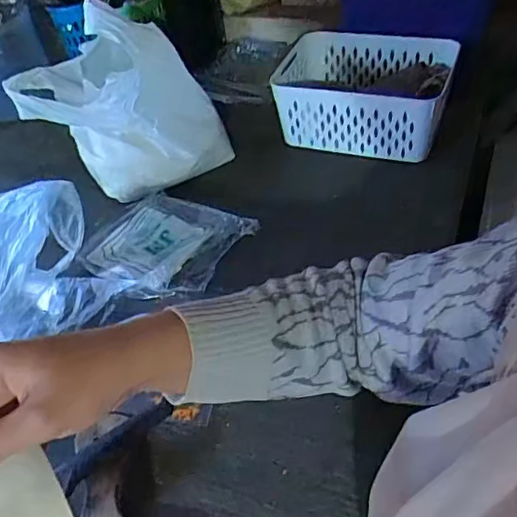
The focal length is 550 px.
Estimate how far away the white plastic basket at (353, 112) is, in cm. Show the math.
Endpoints: (269, 82), (451, 82)
Actual size ≈ 23.7 cm
Apparent size = 451 − 269 = 182 px
Depth = focal length × actual size / apparent size = 550 × 23.7 / 182 = 71.6 cm
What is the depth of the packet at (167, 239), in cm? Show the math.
Endpoints: (77, 260), (258, 222)
Actual size ≈ 20.4 cm
Apparent size = √((258 − 77)² + (260 − 222)²) = 185 px
Depth = focal length × actual size / apparent size = 550 × 20.4 / 185 = 60.6 cm
